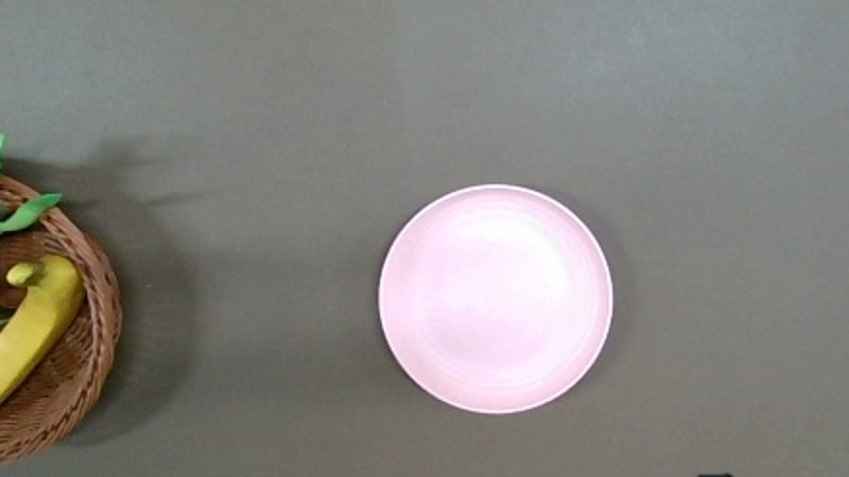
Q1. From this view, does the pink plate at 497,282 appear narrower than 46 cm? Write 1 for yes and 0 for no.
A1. 1

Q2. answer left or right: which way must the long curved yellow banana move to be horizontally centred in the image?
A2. Right.

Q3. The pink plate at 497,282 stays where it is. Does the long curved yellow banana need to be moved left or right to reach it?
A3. Right.

